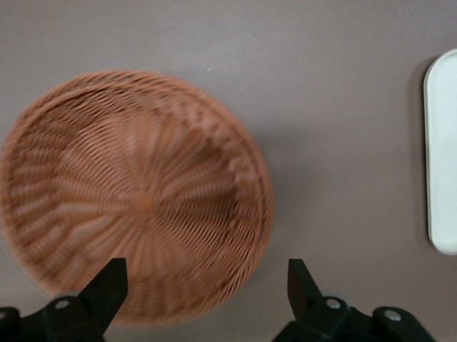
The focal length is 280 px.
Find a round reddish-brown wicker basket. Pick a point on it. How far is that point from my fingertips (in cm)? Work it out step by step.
Where the fingertips would meet: pixel (209, 263), depth ≈ 16.3 cm
Round reddish-brown wicker basket: pixel (126, 164), depth ≈ 32.4 cm
Forward = object depth − fingertip depth = 32.4 − 16.3 = 16.1 cm
Right of the fingertips ≈ -11.0 cm
Down from the fingertips ≈ -6.5 cm
Straight-line distance = √(forward² + right² + down²) = √(16.1² + (-11.0)² + (-6.5)²) = 20.6 cm
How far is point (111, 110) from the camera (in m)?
0.30
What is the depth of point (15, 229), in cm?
30.1
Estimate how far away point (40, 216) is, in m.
0.32
